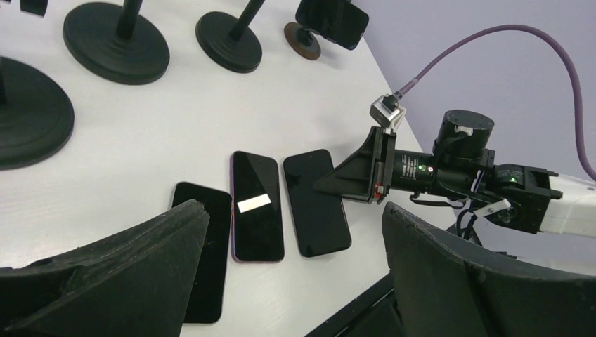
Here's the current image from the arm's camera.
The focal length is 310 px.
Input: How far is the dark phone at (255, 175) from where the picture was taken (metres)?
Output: That's 0.41 metres.
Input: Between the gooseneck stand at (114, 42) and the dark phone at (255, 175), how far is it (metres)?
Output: approx 0.23 metres
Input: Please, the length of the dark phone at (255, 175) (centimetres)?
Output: About 14 centimetres.
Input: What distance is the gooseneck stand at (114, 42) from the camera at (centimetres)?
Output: Estimated at 35 centimetres.
